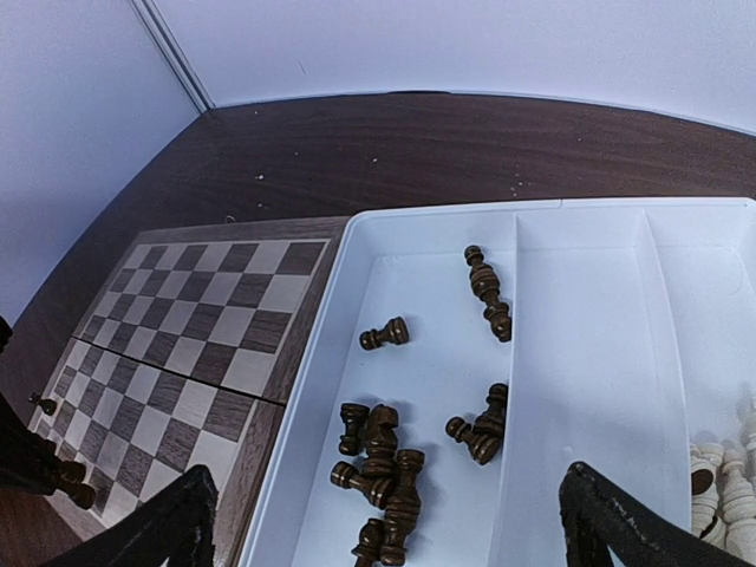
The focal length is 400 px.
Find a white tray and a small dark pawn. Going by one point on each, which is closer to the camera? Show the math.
White tray: pixel (629, 354), depth ≈ 18.2 cm
Small dark pawn: pixel (395, 333), depth ≈ 22.6 cm
Compare the depths: 18.2 < 22.6
Answer: white tray
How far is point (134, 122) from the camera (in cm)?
60.9
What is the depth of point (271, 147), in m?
0.467
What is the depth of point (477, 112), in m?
0.376
